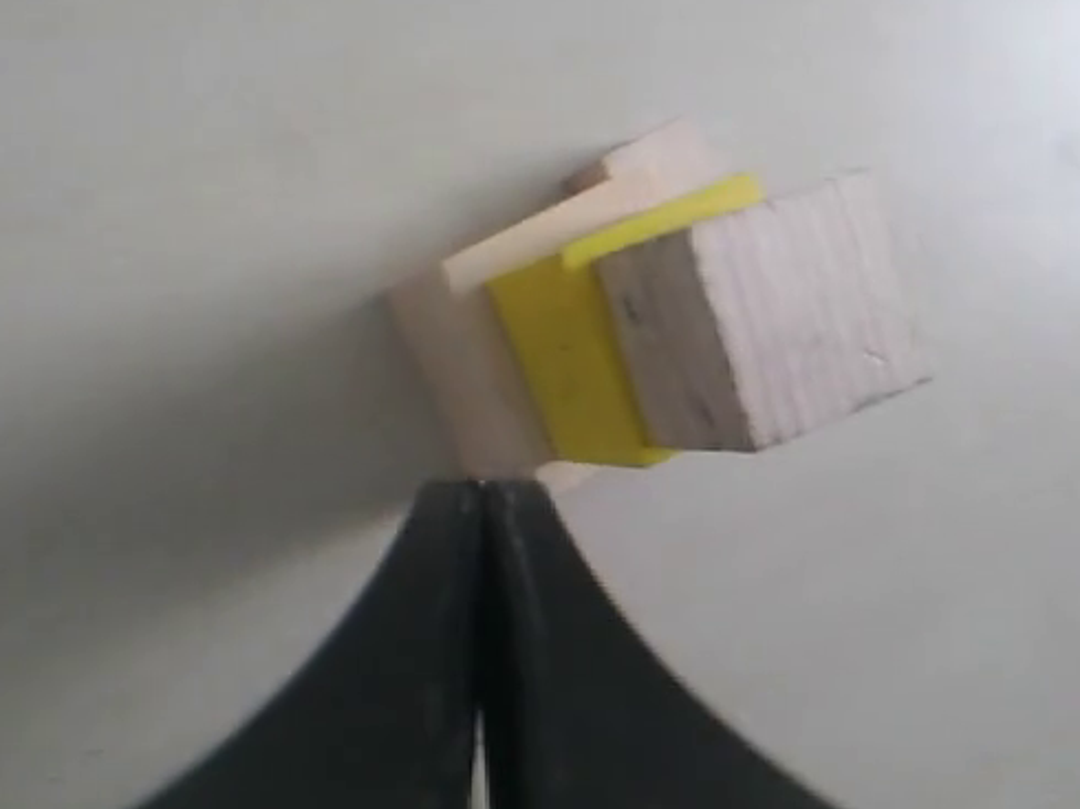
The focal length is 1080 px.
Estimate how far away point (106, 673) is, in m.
0.353
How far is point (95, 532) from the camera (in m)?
0.358
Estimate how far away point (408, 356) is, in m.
0.398
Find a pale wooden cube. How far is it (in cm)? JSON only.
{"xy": [761, 320], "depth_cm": 22.9}
